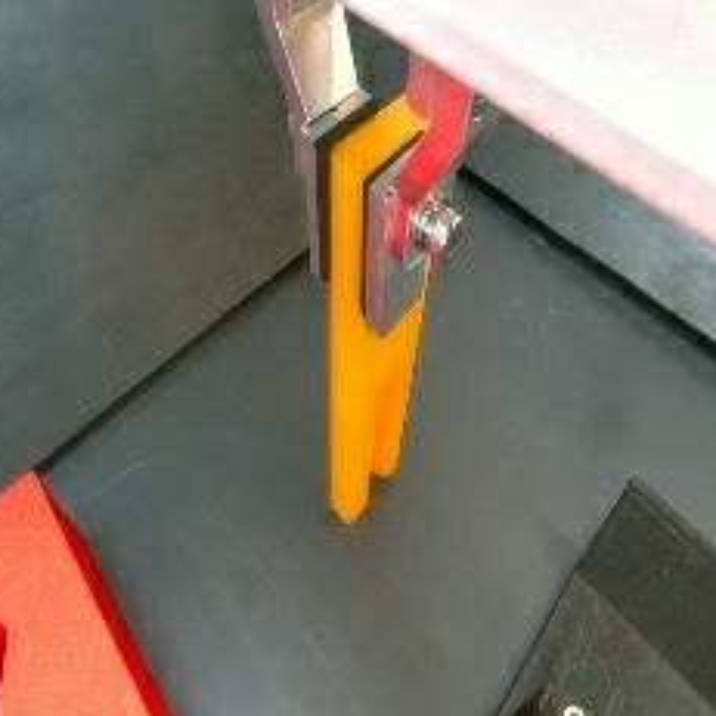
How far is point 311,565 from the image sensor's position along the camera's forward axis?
0.22 metres

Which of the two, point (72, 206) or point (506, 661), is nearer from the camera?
point (506, 661)

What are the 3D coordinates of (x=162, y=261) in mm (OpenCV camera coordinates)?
(-109, -40, 266)

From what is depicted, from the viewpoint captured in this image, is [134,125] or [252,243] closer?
[134,125]

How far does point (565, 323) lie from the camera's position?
0.30 metres

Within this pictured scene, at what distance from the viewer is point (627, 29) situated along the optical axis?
0.06 metres

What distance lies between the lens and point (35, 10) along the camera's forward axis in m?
0.23

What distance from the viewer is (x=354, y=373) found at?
175mm

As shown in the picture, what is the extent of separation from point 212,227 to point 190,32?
82 mm

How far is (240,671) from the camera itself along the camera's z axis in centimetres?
20.1

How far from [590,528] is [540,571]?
0.108ft

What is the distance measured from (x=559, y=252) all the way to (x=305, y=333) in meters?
0.18

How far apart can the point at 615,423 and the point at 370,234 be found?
203 millimetres

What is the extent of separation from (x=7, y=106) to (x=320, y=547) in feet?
0.71

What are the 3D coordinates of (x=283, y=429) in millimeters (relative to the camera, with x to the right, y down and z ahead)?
(-40, 29, 259)

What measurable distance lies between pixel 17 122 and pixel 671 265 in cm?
36.4

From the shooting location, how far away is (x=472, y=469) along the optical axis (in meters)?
0.25

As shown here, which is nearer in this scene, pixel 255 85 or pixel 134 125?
pixel 134 125

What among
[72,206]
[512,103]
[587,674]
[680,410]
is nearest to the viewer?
[512,103]

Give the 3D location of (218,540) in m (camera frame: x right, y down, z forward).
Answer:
(-0.067, 0.066, 0.228)

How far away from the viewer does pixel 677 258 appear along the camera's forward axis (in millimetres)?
297

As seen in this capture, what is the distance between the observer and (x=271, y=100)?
0.981 ft

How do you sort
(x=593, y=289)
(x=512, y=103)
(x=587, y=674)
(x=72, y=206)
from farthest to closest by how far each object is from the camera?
(x=593, y=289)
(x=72, y=206)
(x=587, y=674)
(x=512, y=103)
